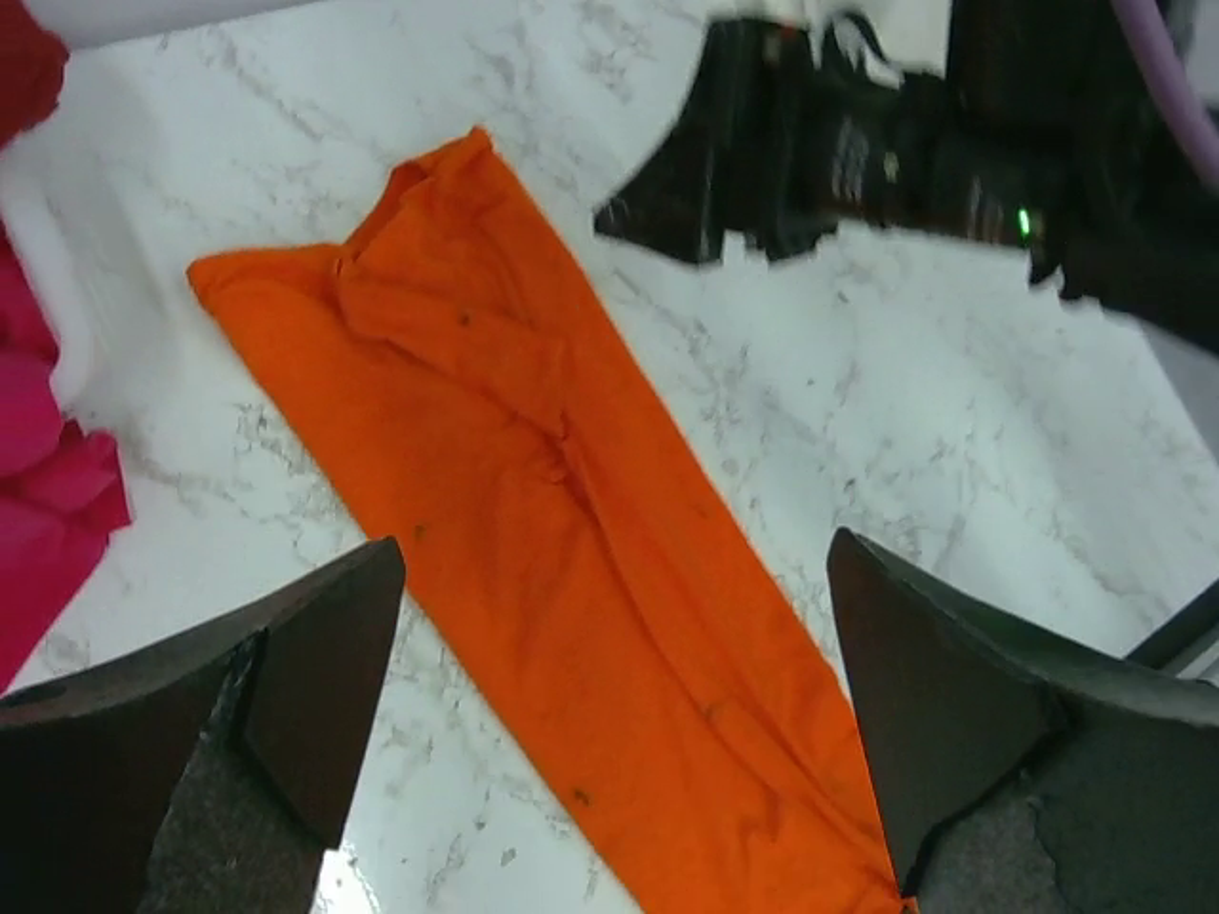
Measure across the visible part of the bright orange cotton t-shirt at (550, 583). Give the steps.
Real size ≈ 19.6 cm
Endpoints: (455, 651), (703, 477)
Apparent size = √((703 − 455)² + (651 − 477)²) = 303 px
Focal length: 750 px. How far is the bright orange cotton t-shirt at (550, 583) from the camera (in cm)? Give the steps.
Distance = focal length × real size ÷ apparent size = 750 × 19.6 ÷ 303 = 48.5 cm
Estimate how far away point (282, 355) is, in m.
0.442
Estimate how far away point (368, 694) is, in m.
0.130
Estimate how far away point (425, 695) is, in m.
0.440
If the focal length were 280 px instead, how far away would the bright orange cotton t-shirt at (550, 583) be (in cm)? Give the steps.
Distance = focal length × real size ÷ apparent size = 280 × 19.6 ÷ 303 = 18.1 cm
